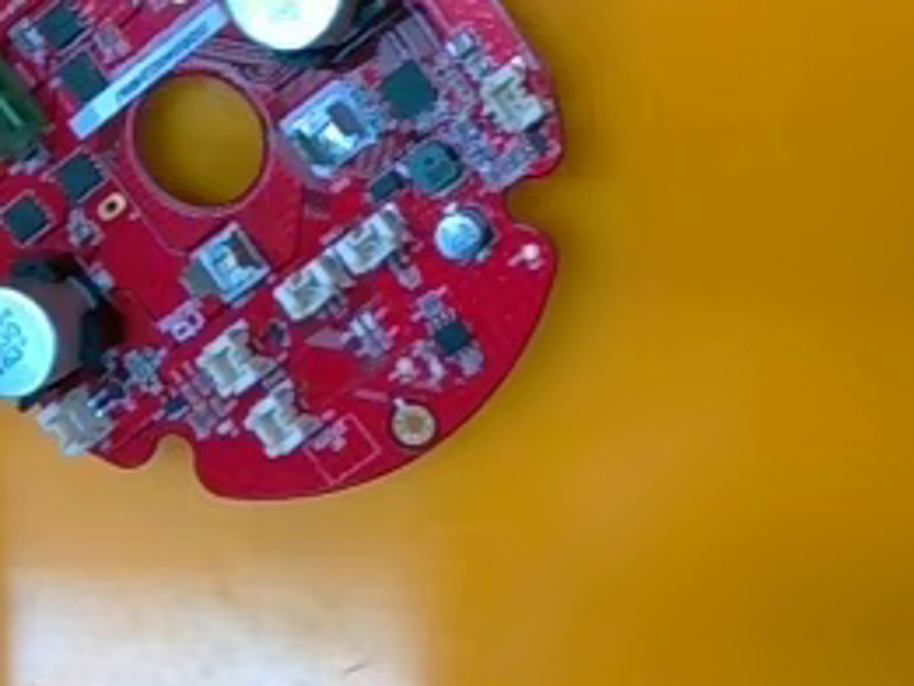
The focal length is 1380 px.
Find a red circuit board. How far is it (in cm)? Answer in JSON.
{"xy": [390, 358], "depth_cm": 20.1}
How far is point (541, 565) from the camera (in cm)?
23.1
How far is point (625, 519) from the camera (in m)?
0.228
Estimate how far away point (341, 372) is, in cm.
20.2
